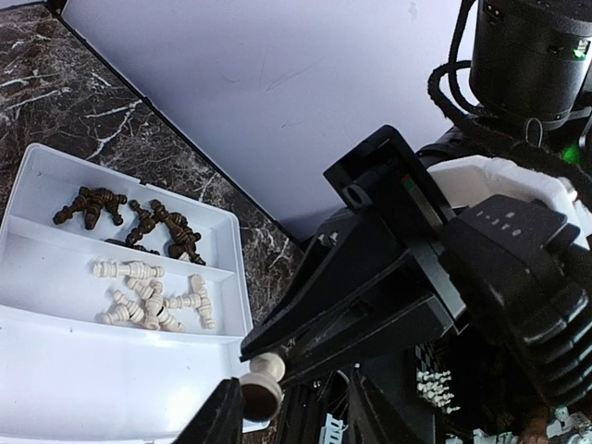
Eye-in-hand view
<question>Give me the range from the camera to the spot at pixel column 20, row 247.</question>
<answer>8.8 inches</answer>
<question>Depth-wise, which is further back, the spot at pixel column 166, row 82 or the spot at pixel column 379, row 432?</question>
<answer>the spot at pixel column 166, row 82</answer>
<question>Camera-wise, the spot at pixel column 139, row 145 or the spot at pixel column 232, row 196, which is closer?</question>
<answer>the spot at pixel column 139, row 145</answer>
